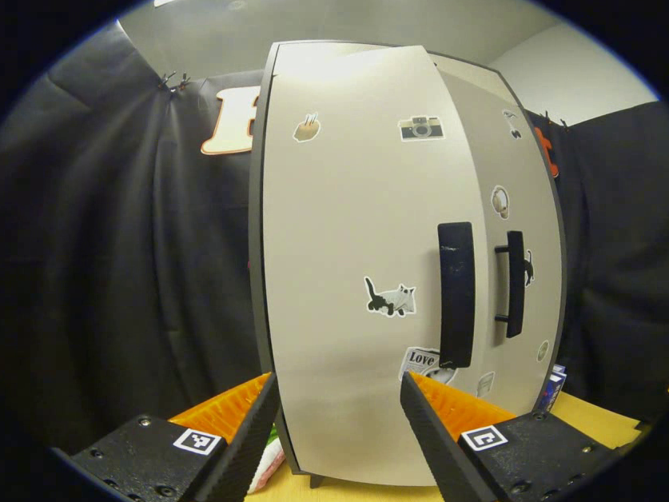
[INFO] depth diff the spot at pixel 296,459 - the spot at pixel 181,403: -204 mm.
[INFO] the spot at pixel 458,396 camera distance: 101 mm.
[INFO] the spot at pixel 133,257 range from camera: 472 mm.
